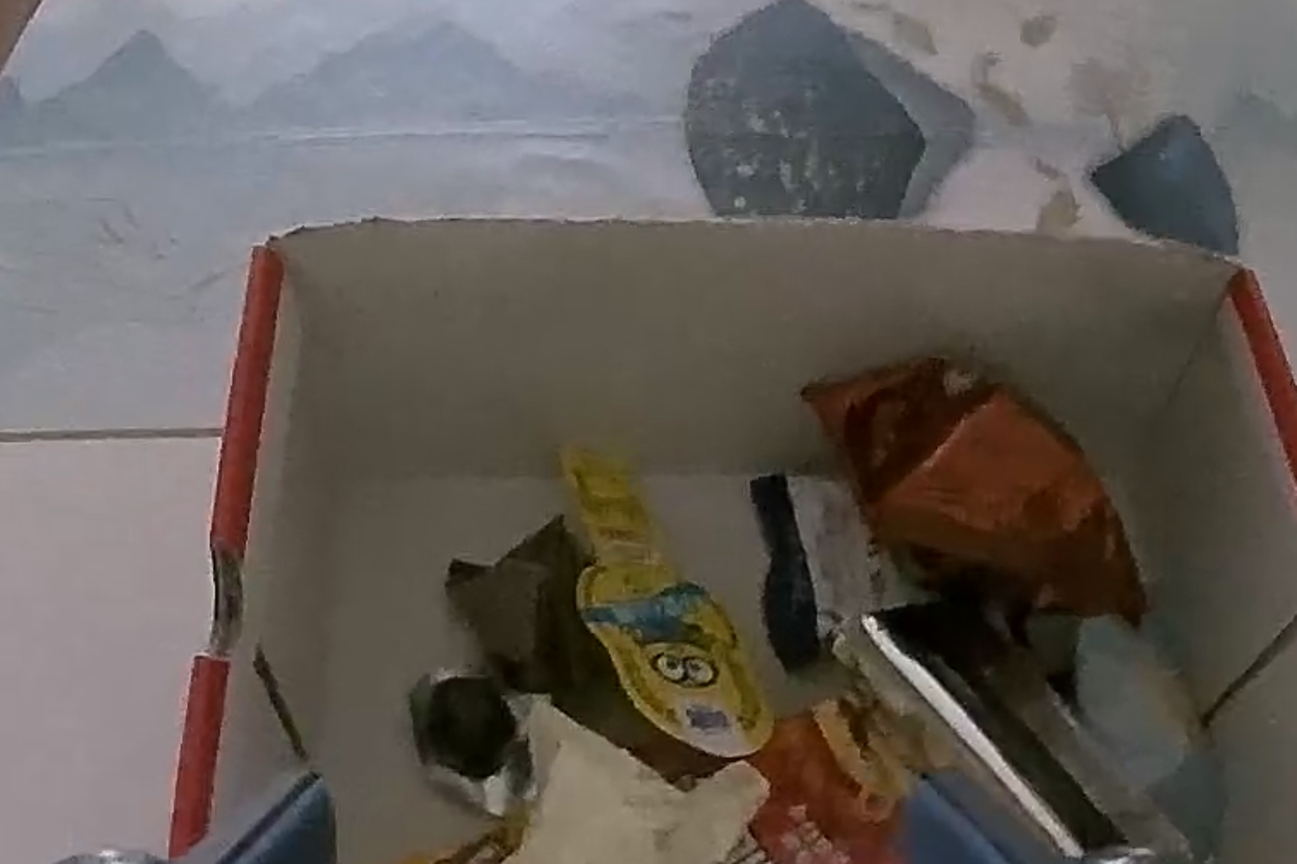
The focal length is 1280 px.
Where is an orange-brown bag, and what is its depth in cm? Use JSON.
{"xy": [967, 475], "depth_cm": 31.4}
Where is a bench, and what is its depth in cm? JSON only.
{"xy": [468, 26], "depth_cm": 53.4}
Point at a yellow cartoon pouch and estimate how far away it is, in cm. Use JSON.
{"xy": [661, 649], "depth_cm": 33.4}
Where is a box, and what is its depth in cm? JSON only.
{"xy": [1266, 376], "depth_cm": 31.9}
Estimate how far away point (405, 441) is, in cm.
38.9
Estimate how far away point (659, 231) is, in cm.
32.5
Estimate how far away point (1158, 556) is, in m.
0.385
